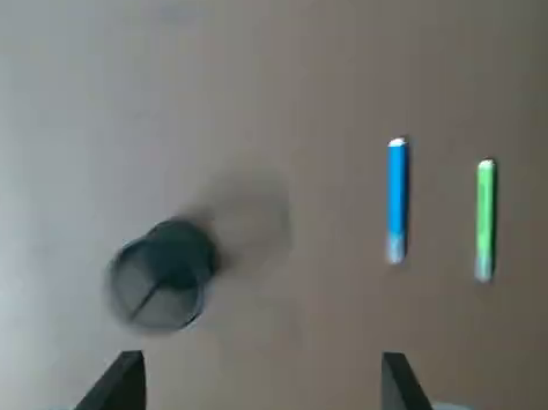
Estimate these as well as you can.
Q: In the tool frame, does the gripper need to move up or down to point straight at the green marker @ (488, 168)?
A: Up.
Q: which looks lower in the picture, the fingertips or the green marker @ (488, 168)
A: The fingertips.
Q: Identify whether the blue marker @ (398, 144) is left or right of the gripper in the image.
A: Right.
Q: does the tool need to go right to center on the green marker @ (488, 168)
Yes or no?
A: Yes.
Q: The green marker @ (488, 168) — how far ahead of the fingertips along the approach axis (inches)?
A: 13.8 in.
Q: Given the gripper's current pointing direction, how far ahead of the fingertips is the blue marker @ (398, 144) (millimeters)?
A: 348 mm.
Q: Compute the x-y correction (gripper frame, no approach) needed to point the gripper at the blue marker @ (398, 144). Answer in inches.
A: Right by 4.9 in, then up by 3.2 in.
